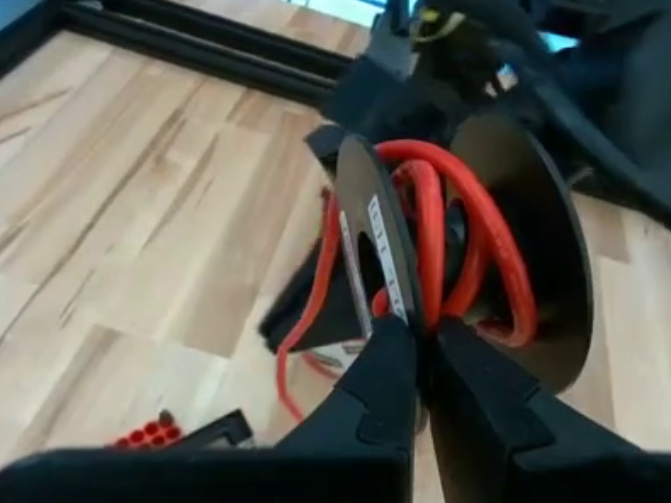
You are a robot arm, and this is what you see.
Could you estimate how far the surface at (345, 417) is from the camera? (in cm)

Its depth is about 6.5cm.

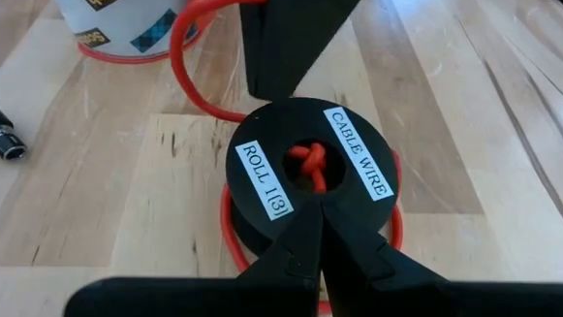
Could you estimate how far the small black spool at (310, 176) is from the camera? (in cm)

Its depth is about 12.9cm.

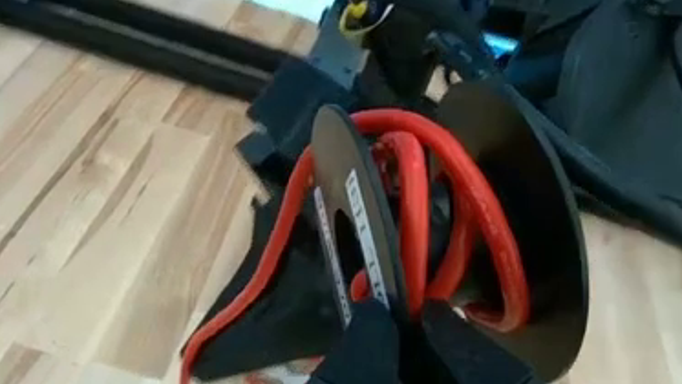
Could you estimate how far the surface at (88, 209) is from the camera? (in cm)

Its depth is about 41.3cm.

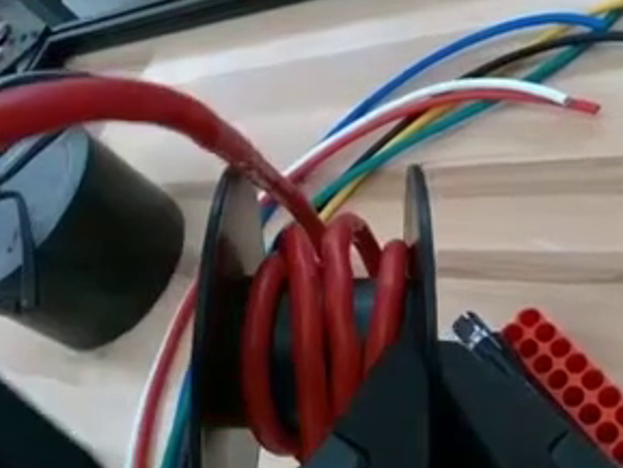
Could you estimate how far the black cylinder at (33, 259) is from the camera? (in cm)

Its depth is about 33.3cm.

